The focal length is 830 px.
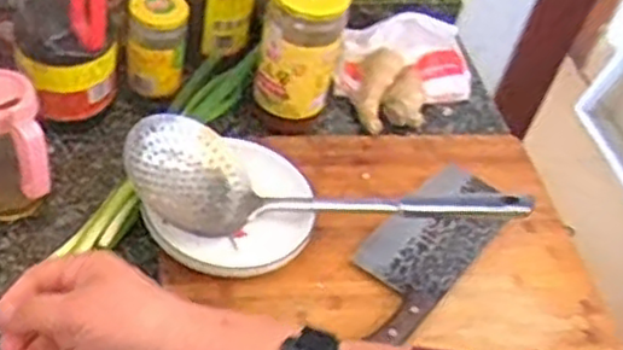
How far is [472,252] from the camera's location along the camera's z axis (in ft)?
2.930

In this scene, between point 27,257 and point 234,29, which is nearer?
point 27,257

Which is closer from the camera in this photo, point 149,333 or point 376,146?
point 149,333

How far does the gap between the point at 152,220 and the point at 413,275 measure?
10.47 inches

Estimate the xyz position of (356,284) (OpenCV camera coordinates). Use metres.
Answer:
(0.043, 0.108, 0.829)

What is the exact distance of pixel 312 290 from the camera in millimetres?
819

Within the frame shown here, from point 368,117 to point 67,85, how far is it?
1.196ft

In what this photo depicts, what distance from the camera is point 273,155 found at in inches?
34.98

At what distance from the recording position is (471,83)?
3.663 feet

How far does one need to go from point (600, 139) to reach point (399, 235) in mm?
1599

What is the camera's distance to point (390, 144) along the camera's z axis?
0.991 meters

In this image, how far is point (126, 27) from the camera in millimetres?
917

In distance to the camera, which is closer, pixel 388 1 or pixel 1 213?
pixel 1 213

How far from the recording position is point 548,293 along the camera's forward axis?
881mm

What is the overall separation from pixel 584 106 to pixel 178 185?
2064 millimetres

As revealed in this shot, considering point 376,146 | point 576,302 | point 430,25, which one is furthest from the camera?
point 430,25

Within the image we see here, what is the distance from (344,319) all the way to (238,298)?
10.3 centimetres

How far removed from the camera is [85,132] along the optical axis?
93.1cm

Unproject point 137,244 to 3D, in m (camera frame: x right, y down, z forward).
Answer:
(-0.178, 0.071, 0.833)

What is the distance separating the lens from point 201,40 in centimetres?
100.6

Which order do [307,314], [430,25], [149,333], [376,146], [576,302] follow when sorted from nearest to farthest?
1. [149,333]
2. [307,314]
3. [576,302]
4. [376,146]
5. [430,25]

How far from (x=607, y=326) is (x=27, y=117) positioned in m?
0.596

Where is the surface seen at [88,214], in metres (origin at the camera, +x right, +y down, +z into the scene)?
(-0.229, 0.040, 0.833)
